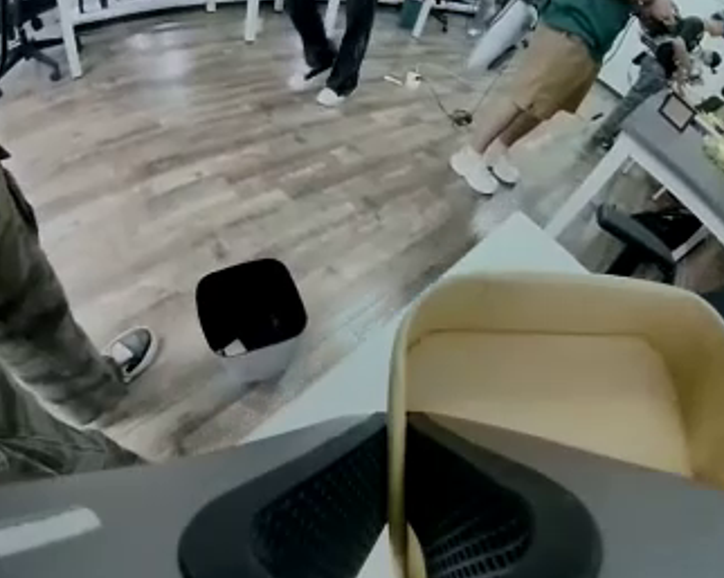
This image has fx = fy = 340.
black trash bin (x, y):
252,313
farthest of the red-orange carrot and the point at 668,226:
No red-orange carrot in this image
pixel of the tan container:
574,403
